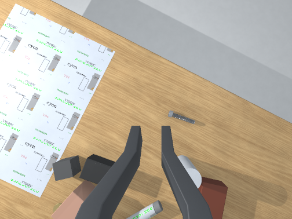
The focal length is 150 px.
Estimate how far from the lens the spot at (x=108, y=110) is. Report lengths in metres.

Looks like 0.293 metres.

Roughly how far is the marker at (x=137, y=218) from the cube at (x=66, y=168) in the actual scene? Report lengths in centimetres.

~14.5 centimetres

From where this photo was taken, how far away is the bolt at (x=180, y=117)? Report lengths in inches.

Close to 10.8 inches.

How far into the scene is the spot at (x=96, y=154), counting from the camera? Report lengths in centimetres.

It's roughly 29.2 centimetres from the lens.

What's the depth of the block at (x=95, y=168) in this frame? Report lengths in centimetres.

Roughly 26.2 centimetres from the viewpoint.

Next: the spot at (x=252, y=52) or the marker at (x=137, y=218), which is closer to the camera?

The marker at (x=137, y=218) is closest.

